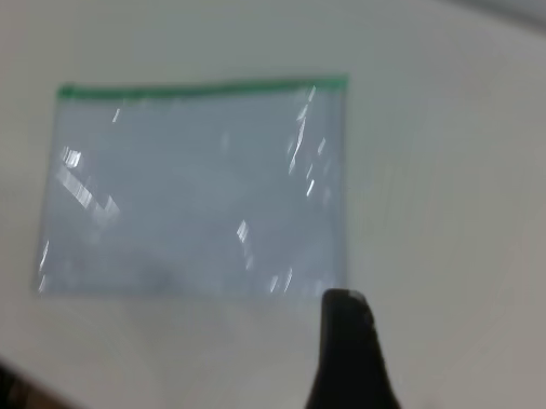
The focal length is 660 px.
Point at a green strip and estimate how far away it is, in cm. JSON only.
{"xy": [68, 91], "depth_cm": 75.8}
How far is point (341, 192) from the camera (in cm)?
66.7
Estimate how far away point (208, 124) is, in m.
0.717
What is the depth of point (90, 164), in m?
0.719
